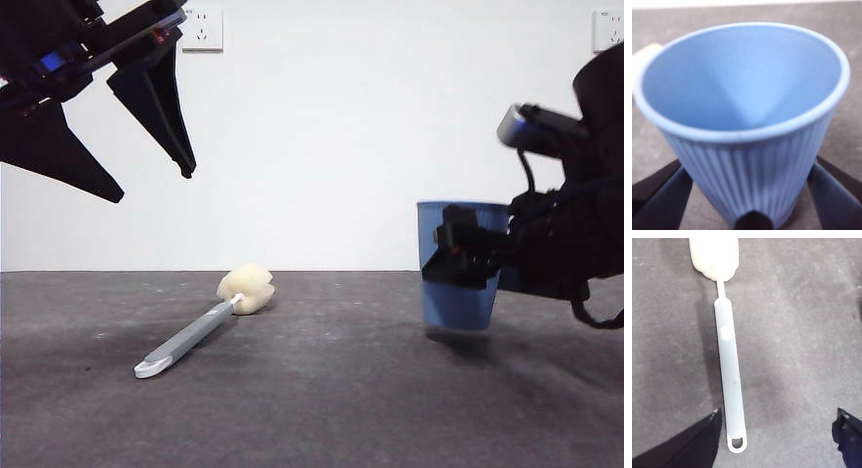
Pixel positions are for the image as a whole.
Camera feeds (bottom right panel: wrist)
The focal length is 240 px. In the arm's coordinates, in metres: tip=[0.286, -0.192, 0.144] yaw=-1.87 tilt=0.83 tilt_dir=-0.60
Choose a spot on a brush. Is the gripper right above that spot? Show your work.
Brush: at (731, 378)
Where the gripper would land: (739, 445)
Offset right in the image ≈ -0.015 m
Offset up in the image ≈ 0.065 m
Image right, in the arm's axes = (cos(yaw), sin(yaw)) = (cos(-1.87), sin(-1.87)) = (-0.295, -0.956)
Image up, in the arm's axes = (-sin(yaw), cos(yaw)) = (0.956, -0.295)
Move = offset right × image right + offset up × image up = -0.015 × (-0.295, -0.956) + 0.065 × (0.956, -0.295) = (0.067, -0.005) m
Goal = tip + move = (0.286, -0.192) + (0.067, -0.005) = (0.353, -0.197) m
Distance to move = √(0.067² + (-0.005)²) = 0.067 m
Lined up (within 0.02 m)? 0.067 ≥ 0.02, so no
